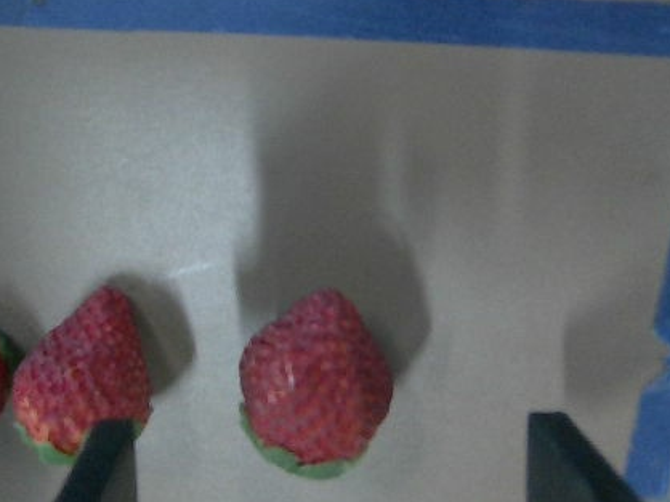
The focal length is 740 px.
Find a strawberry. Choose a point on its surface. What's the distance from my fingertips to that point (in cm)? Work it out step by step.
Where the fingertips would meet: pixel (327, 442), depth ≈ 16.0 cm
Strawberry: pixel (82, 379), depth ≈ 16.0 cm
Forward = object depth - fingertip depth = 16.0 - 16.0 = 0.0 cm
Right of the fingertips ≈ -5.3 cm
Down from the fingertips ≈ -1.4 cm
Distance = √(forward² + right² + down²) = √(0.0² + (-5.3)² + (-1.4)²) = 5.5 cm
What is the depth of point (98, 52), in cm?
16.3
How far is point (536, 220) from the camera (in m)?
0.151
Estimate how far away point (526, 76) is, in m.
0.144
